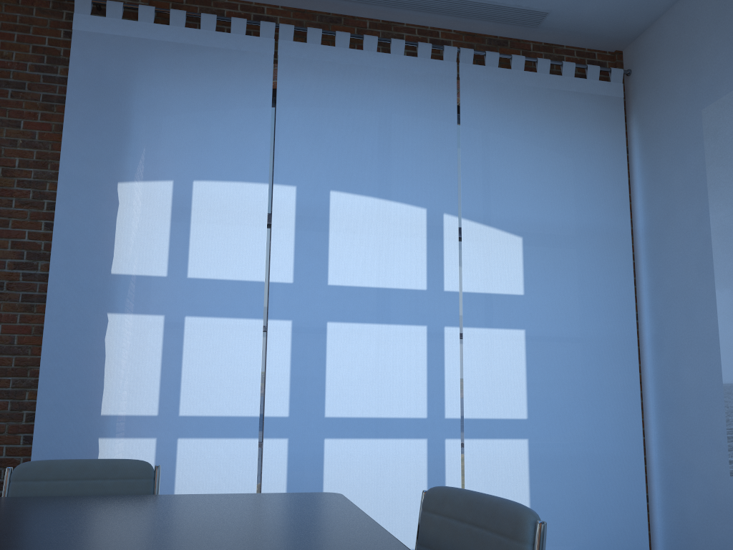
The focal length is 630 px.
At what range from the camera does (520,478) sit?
4.31m

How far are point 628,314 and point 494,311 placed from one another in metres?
1.05

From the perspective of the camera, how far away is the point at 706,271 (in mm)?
4099

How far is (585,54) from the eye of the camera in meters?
5.09

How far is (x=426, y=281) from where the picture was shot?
4.39 meters

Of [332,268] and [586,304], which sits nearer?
[332,268]

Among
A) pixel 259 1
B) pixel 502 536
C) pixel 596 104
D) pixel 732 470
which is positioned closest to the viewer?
pixel 502 536

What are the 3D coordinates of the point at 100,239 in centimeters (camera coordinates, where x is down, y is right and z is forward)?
(-38, -167, 399)

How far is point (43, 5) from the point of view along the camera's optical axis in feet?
13.9

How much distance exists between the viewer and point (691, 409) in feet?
13.7

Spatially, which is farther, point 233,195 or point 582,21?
point 582,21

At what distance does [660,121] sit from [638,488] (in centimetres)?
265

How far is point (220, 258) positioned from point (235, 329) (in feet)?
1.55

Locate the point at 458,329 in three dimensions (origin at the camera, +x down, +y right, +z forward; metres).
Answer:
(0.20, 0.64, 4.39)

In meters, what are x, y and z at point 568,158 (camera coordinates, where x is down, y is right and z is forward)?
(-1.07, 1.52, 4.78)

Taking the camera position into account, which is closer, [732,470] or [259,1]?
[732,470]

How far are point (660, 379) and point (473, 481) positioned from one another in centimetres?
154

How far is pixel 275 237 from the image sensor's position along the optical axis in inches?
166

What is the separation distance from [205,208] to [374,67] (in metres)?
1.60

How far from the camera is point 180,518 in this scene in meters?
1.87

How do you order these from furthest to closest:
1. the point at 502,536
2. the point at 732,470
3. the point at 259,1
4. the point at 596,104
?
the point at 596,104, the point at 259,1, the point at 732,470, the point at 502,536

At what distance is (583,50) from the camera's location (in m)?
5.09

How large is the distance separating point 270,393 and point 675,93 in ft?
11.5
